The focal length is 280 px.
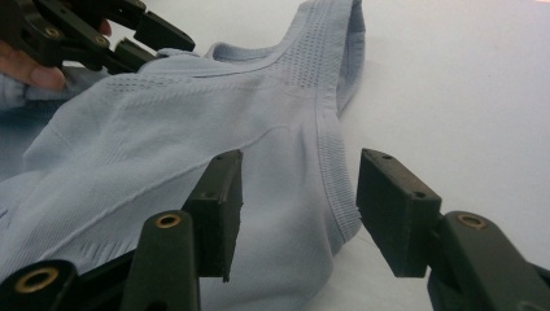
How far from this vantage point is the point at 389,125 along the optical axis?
207 mm

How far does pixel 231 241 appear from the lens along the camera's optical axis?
8.0 centimetres

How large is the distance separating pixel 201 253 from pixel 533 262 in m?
0.17

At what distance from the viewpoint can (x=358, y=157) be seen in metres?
0.20

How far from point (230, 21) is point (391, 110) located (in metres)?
0.20

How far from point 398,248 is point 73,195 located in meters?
0.16

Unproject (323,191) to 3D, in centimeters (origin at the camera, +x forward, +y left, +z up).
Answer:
(16.1, -2.8, -2.1)

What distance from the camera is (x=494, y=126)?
0.20 meters

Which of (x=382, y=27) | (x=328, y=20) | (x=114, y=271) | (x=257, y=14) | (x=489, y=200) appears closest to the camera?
(x=114, y=271)

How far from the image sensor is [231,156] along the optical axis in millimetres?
99

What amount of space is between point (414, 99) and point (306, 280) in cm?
16.1

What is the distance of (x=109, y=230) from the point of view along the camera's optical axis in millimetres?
144

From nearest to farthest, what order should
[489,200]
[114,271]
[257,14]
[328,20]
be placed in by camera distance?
[114,271], [489,200], [328,20], [257,14]

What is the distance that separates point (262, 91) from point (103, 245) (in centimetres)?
13.2

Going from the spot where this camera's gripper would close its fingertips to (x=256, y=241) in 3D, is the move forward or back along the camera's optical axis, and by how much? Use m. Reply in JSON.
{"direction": "forward", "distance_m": 0.028}

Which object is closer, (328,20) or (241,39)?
(328,20)

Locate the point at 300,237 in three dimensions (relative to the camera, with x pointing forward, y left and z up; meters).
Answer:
(0.146, -0.013, -0.043)

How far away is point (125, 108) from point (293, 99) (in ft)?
0.35

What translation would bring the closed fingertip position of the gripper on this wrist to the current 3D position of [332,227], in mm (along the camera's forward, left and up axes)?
(42, -23, -33)

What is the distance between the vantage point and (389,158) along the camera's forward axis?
0.10m

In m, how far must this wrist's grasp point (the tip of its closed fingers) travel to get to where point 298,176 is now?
0.06

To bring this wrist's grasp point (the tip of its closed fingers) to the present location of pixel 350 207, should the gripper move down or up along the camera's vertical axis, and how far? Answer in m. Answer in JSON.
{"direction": "down", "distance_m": 0.023}

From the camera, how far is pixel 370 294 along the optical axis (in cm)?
14.7

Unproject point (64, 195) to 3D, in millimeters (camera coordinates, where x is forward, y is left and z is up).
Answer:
(149, 112, -21)

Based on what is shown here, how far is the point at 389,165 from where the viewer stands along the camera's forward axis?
0.09 m

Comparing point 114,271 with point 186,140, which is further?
point 186,140
